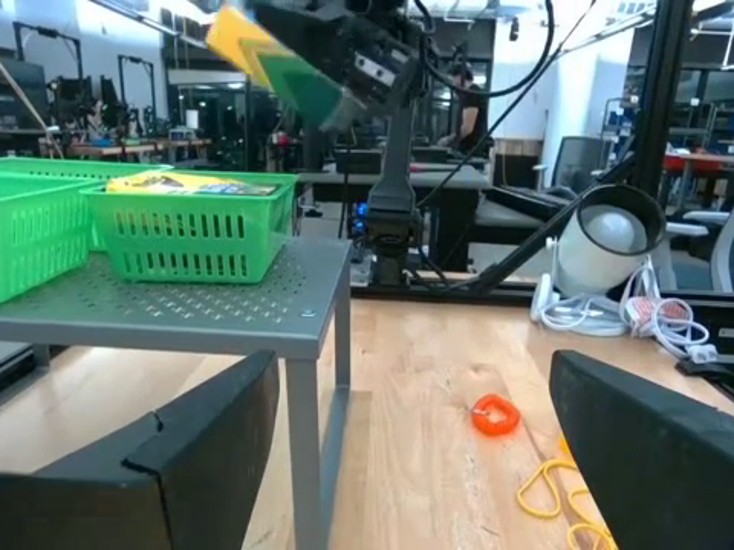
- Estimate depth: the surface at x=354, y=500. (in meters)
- 0.35 meters.
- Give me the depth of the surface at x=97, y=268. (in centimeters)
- 33 centimeters.
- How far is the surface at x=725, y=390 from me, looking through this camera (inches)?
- 21 inches.
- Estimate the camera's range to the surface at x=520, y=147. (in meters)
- 4.32 meters.
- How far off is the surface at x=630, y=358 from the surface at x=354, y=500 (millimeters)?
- 411 millimeters.
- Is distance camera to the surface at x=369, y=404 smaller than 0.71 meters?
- Yep.
